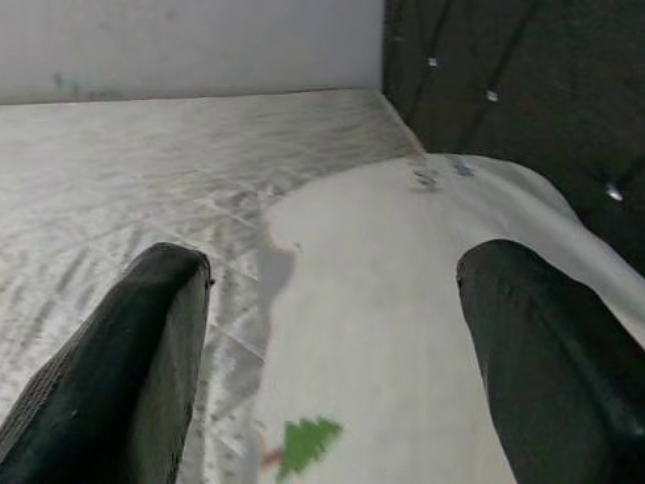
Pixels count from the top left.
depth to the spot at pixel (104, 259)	71.4cm
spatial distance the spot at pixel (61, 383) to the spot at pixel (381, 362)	29.6cm
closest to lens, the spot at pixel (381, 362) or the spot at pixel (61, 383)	the spot at pixel (61, 383)
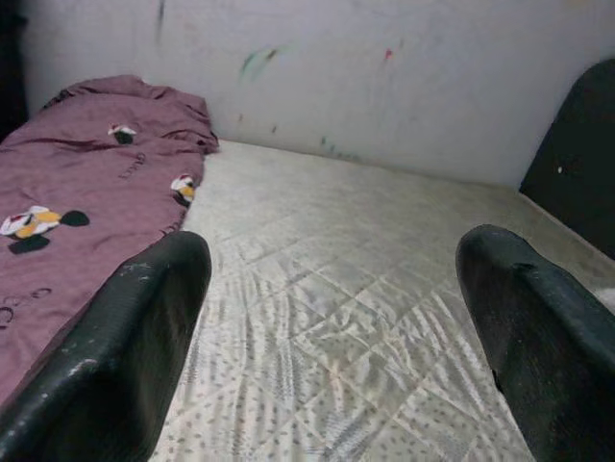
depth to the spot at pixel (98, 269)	63.0cm
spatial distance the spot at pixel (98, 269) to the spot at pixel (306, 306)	34.7cm
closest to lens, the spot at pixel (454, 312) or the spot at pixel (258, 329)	the spot at pixel (258, 329)
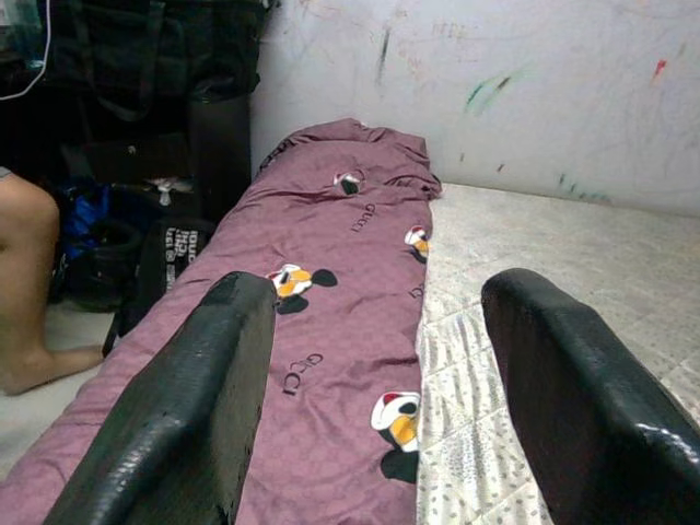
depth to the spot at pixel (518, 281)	9.1cm
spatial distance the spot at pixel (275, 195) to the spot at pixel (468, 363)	60.7cm
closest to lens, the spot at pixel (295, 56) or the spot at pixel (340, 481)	the spot at pixel (340, 481)
